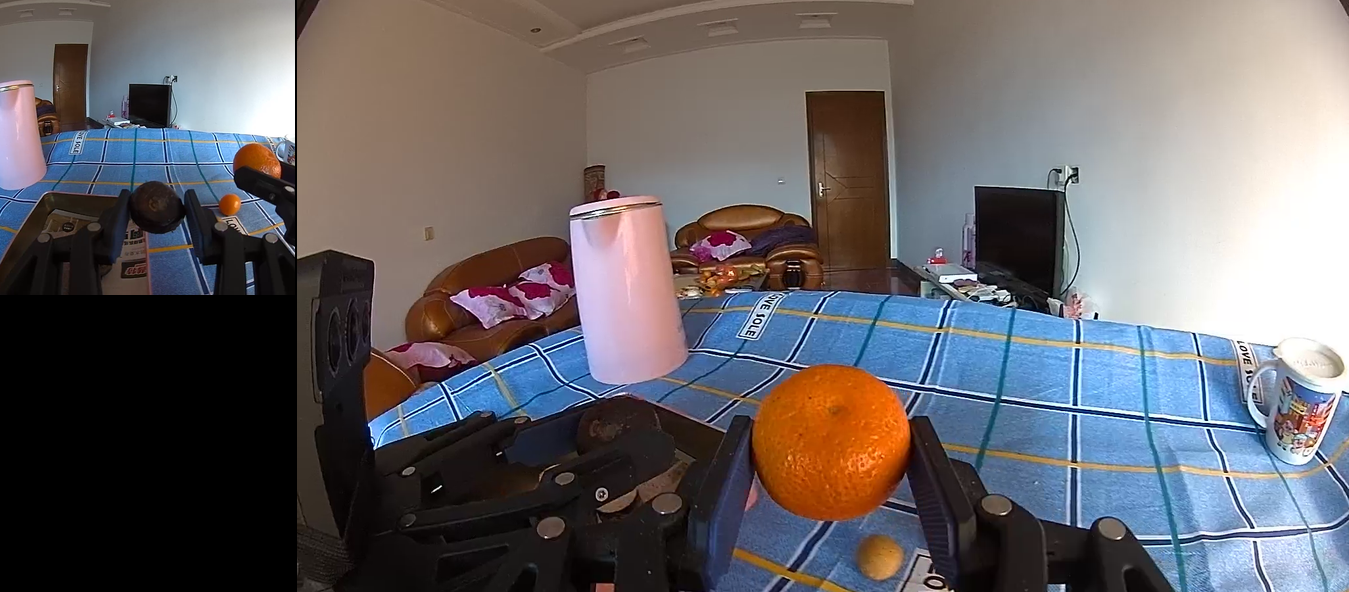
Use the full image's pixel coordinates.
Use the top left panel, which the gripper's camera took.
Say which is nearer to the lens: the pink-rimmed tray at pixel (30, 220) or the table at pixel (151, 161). Should be the pink-rimmed tray.
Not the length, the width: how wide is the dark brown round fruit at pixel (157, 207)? 3.7 cm, roughly.
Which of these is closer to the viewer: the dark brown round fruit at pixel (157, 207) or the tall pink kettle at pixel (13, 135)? The nearer one is the dark brown round fruit.
